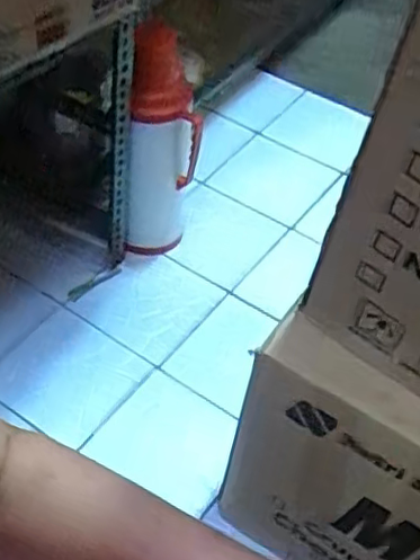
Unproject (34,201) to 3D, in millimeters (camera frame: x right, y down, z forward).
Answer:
(-325, -145, 1303)

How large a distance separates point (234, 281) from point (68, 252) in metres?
0.303

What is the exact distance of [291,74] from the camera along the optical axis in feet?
5.293

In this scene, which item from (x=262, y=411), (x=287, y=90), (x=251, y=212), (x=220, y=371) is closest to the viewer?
(x=262, y=411)

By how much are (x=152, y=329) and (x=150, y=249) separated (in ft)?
0.543

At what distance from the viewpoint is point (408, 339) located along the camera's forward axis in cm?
61.9

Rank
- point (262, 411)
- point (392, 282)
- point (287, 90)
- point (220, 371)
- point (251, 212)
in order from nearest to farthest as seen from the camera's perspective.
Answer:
point (392, 282), point (262, 411), point (220, 371), point (251, 212), point (287, 90)

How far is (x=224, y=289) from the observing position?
3.977ft

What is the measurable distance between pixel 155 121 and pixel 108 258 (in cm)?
27.4

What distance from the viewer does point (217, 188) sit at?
4.456ft

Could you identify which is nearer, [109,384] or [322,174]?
[109,384]

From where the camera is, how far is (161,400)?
1113 mm

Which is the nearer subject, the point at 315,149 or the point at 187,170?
the point at 187,170

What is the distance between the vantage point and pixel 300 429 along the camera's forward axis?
0.700 metres

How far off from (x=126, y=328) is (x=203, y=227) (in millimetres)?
258

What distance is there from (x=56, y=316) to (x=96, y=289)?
0.267 feet

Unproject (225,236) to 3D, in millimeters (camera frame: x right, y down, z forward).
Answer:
(27, -77, 1294)

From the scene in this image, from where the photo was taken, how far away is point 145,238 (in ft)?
4.066

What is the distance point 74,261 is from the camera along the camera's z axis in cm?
123.5

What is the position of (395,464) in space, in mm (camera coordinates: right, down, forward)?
(171, 171, 650)

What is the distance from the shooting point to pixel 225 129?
150.2cm

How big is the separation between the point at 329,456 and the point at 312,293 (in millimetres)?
165

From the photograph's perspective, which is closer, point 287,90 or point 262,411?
point 262,411
